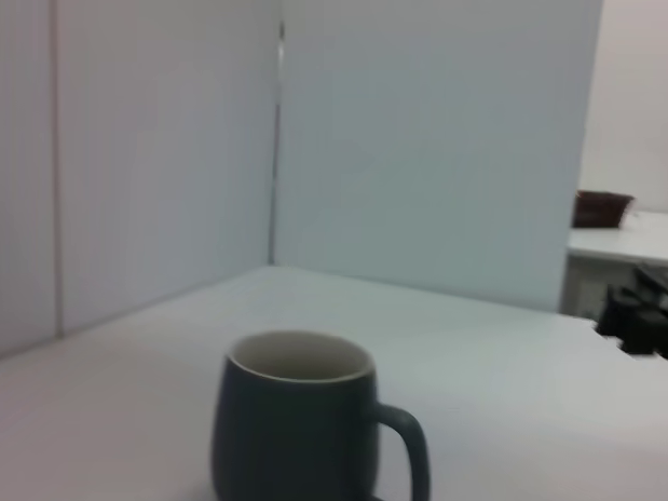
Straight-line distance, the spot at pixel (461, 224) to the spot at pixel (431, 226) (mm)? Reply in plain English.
They're about 40 mm apart.
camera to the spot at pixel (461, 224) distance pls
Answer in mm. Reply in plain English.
I'd estimate 856 mm.
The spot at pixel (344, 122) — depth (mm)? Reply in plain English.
Approximately 891 mm.
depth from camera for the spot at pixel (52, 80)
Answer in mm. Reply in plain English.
That's 540 mm.
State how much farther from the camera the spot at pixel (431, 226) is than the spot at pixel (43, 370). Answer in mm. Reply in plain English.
About 351 mm.
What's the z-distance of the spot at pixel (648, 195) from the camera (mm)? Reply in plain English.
It's about 2412 mm away.
